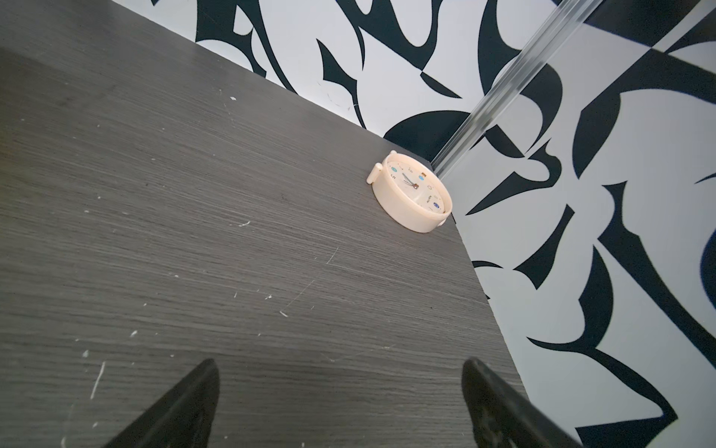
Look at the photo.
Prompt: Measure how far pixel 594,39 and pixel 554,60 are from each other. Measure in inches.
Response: 2.0

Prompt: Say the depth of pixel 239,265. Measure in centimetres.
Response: 20.4

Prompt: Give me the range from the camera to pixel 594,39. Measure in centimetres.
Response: 36.7

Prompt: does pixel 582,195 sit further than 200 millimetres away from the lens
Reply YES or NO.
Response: YES

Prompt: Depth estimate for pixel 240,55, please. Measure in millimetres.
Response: 441

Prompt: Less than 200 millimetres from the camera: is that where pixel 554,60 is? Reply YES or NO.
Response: NO

